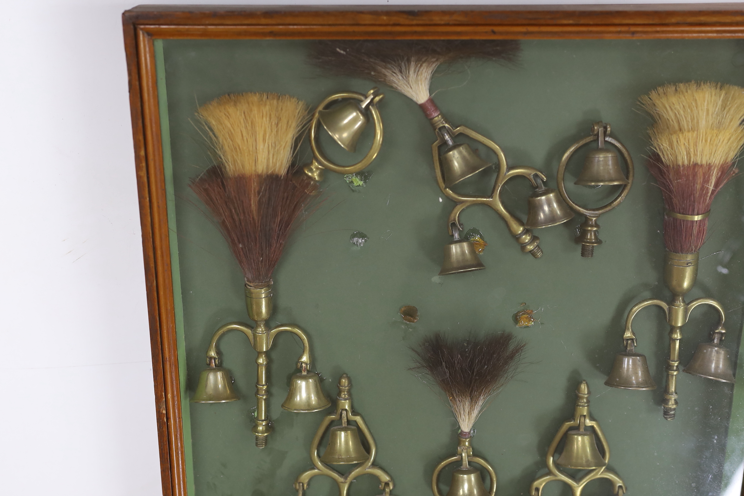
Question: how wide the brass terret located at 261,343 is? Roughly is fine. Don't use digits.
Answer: four inches

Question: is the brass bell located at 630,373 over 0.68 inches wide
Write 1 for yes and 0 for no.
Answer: 1

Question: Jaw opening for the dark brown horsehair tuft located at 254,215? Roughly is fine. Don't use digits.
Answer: four inches

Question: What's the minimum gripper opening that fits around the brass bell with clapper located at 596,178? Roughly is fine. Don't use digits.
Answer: two inches

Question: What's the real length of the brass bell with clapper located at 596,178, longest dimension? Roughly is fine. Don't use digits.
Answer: four inches

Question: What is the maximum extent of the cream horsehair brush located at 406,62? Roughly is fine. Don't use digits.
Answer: six inches

